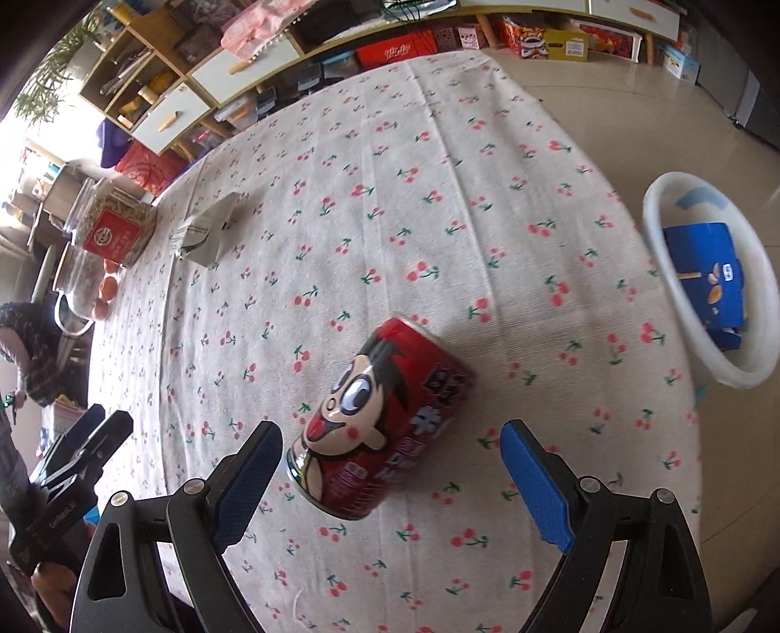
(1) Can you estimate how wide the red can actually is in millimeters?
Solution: 46
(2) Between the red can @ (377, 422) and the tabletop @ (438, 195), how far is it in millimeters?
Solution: 150
